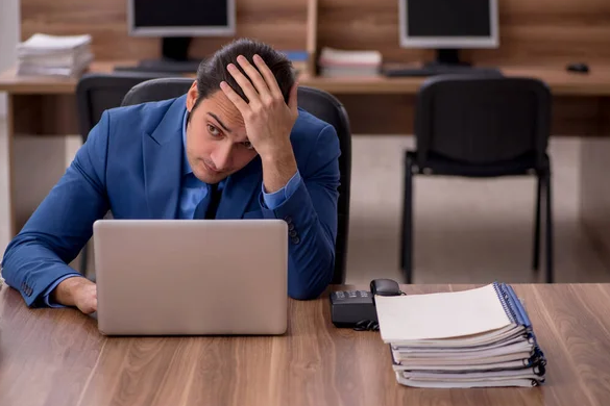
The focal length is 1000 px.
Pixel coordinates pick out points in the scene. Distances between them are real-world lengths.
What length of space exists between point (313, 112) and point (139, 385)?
0.87 m

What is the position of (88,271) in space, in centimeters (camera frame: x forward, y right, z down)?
(365, -79, 25)

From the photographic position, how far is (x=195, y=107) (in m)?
1.78

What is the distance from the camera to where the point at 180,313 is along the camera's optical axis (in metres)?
1.47

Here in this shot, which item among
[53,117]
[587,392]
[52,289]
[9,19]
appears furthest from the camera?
[9,19]

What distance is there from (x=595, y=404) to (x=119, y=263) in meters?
0.68

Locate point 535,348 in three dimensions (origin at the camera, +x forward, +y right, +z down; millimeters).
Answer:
(1375, 317, 200)

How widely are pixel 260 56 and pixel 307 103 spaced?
0.38 meters

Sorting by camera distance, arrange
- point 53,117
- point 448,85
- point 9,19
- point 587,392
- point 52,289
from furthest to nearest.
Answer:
point 9,19
point 53,117
point 448,85
point 52,289
point 587,392

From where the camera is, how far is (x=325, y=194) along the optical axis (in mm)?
1874

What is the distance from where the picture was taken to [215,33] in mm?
4015

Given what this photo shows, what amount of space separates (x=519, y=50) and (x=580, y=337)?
277 centimetres

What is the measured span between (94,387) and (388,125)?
116 inches

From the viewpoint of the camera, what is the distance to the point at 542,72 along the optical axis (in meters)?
3.93

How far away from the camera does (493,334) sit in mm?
1367

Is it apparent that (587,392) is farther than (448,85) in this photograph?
No

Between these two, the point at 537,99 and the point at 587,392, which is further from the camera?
the point at 537,99

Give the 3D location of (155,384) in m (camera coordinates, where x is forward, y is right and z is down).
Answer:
(1.36, -0.20, 0.25)

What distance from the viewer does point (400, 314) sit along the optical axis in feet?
4.83

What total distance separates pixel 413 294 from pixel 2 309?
2.21 ft

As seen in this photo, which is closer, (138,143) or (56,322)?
(56,322)

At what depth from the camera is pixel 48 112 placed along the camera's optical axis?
3912mm

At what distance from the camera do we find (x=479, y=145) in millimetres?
3354
